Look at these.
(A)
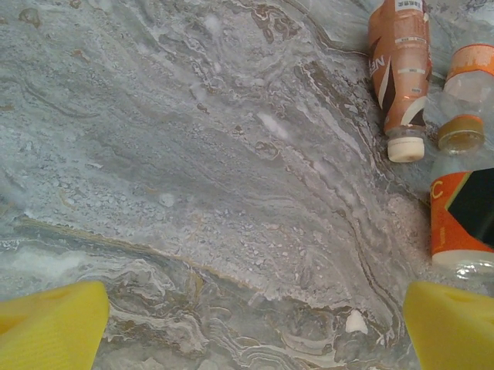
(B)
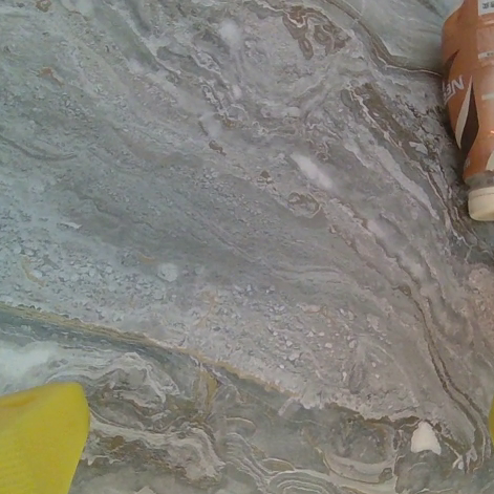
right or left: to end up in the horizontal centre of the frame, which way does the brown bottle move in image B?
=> Left.
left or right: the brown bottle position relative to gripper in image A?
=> Right.
